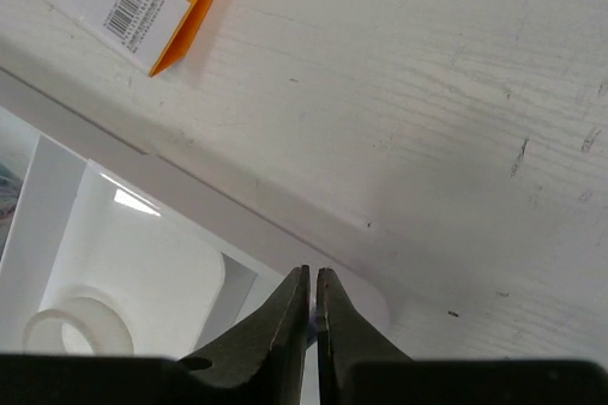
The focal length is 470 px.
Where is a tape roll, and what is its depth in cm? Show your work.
Pixel: (101, 327)
Opposite edges: (26, 325), (125, 325)
Apparent span = 125 - 26 = 99 px
True span ~ 4.7 cm
Depth = focal length * true span / apparent span = 470 * 4.7 / 99 = 22.3 cm
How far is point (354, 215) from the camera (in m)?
0.201
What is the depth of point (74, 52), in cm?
22.4
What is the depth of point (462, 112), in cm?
18.3
